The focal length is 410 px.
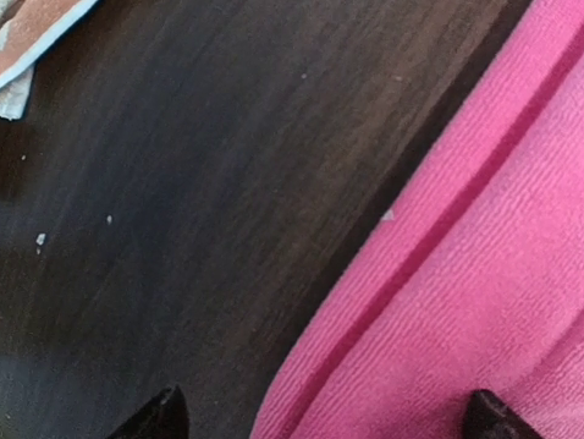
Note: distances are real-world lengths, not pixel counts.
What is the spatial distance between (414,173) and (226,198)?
2.35 inches

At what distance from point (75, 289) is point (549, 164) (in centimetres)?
17.8

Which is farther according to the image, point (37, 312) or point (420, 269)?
point (37, 312)

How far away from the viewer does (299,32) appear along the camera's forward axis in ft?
0.40

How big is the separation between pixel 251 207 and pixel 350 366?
57mm

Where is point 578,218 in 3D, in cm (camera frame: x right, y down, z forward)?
(6.2, 0.0, 7.4)

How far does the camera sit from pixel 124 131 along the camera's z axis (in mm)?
152

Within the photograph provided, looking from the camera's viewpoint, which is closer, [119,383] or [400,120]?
[400,120]

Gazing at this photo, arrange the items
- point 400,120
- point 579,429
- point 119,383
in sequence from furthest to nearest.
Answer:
point 119,383, point 400,120, point 579,429

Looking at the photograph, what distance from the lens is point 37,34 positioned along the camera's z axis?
0.16 m

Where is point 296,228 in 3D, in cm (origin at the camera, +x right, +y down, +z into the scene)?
(0.1, 0.2, 11.9)

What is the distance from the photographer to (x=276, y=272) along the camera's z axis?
121 millimetres

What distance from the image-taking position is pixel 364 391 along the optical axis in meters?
0.09

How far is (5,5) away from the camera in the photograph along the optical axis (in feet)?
0.51

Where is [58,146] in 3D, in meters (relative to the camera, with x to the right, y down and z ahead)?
(-0.111, -0.033, 0.172)

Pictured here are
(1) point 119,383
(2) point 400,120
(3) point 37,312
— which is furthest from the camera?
(3) point 37,312

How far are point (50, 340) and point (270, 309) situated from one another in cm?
12.5

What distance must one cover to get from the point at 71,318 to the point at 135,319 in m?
0.04

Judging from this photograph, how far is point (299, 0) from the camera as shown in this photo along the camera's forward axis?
0.398 ft

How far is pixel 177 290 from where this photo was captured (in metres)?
0.14

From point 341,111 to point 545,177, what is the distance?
5.9cm

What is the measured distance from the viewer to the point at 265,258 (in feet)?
0.40

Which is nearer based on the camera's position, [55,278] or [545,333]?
[545,333]
